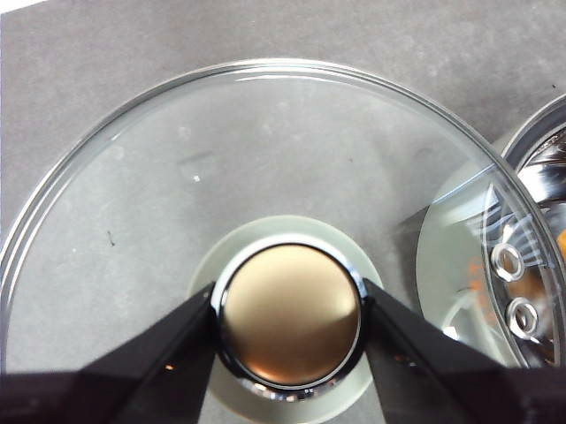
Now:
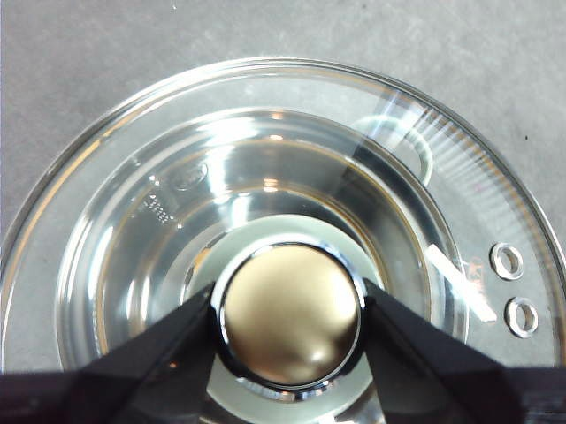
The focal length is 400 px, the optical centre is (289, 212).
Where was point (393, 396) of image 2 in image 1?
on the gripper
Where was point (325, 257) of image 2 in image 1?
moved
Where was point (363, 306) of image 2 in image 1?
moved
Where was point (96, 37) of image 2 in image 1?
out of view
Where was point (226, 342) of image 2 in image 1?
moved
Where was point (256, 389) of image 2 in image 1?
moved
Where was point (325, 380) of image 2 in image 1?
moved
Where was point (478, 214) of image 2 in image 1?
out of view
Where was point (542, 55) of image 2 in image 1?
out of view
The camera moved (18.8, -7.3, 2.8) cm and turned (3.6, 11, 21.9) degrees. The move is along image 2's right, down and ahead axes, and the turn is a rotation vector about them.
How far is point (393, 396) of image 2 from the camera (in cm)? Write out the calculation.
Same point in image 1: it moves with the camera, so can't triangulate
Depth by eye ≈ 9.8 cm
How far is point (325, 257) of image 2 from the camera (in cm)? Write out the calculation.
Same point in image 1: it moved, so can't triangulate
Depth by eye ≈ 11.1 cm
